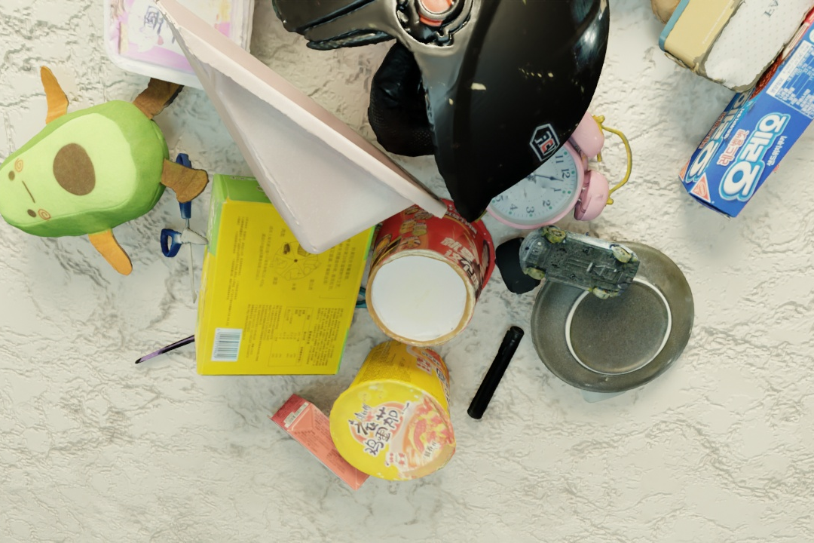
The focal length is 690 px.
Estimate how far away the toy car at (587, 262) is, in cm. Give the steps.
Edges: (519, 246), (635, 277)
Physical size parallel to the image plane ≈ 11.8 cm
Apparent size = √((635 - 519)² + (277 - 246)²) = 120 px
Depth = focal length × physical size / apparent size = 690 × 11.8 / 120 = 67.9 cm
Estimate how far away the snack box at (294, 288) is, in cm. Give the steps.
Edges: (251, 178), (251, 375)
Physical size parallel to the image plane ≈ 20.8 cm
Apparent size = 375 - 178 = 197 px
Depth = focal length × physical size / apparent size = 690 × 20.8 / 197 = 72.9 cm
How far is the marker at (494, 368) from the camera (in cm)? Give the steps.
Edges: (518, 326), (472, 418)
Physical size parallel to the image plane ≈ 12.1 cm
Apparent size = √((518 - 472)² + (418 - 326)²) = 103 px
Depth = focal length × physical size / apparent size = 690 × 12.1 / 103 = 81.1 cm
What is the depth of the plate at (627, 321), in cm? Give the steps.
Edges: (530, 317), (693, 317)
Physical size parallel to the image plane ≈ 17.5 cm
Apparent size = 693 - 530 = 163 px
Depth = focal length × physical size / apparent size = 690 × 17.5 / 163 = 74.1 cm
